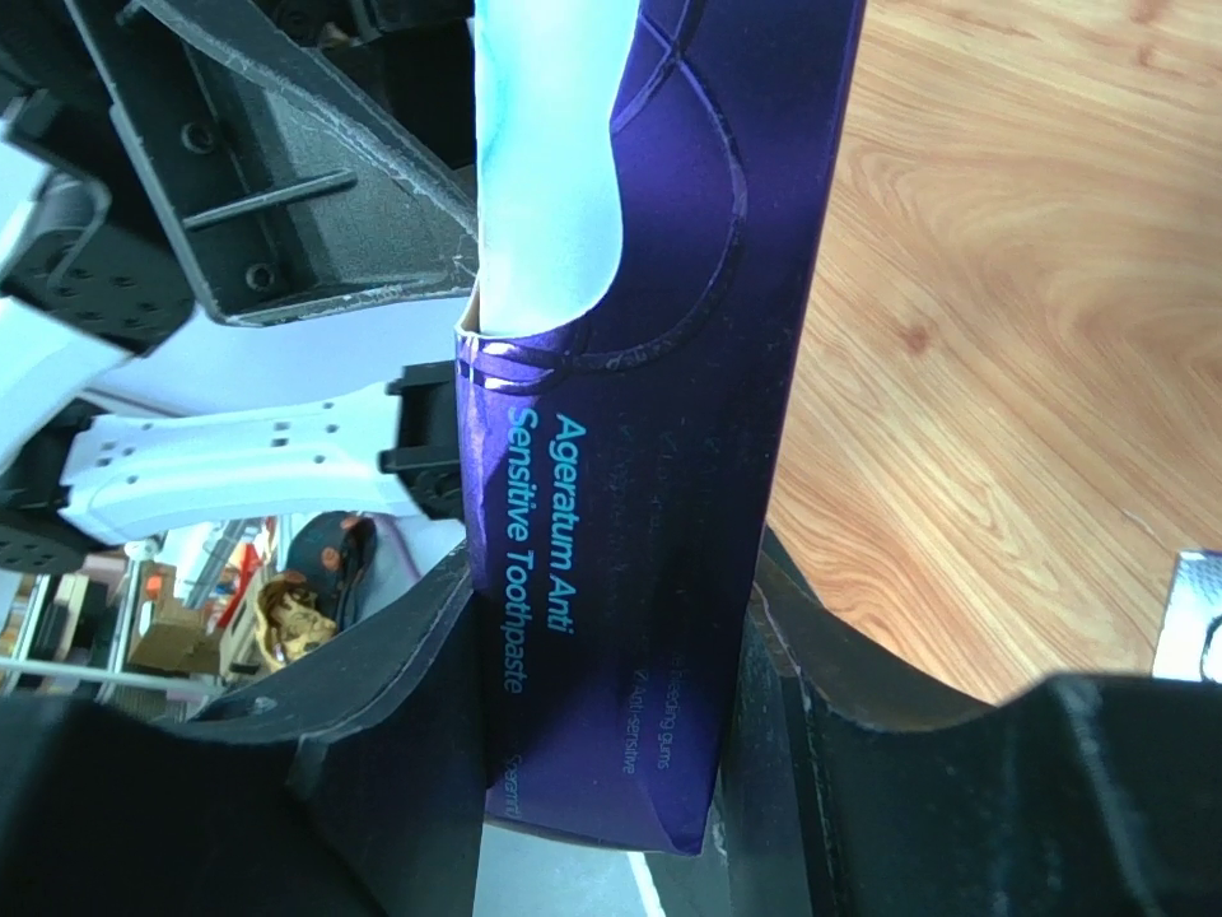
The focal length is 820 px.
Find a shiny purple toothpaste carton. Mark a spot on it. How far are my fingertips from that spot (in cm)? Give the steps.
Where the fingertips would meet: pixel (598, 550), depth ≈ 14.9 cm
Shiny purple toothpaste carton: pixel (626, 405), depth ≈ 9.2 cm
Ahead = object depth - fingertip depth = 9.2 - 14.9 = -5.7 cm
Right of the fingertips ≈ 0.3 cm
Down from the fingertips ≈ -2.3 cm
Straight-line distance = √(ahead² + right² + down²) = √((-5.7)² + 0.3² + (-2.3)²) = 6.2 cm
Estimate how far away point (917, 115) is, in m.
0.424
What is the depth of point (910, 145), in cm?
42.0
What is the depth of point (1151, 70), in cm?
32.8
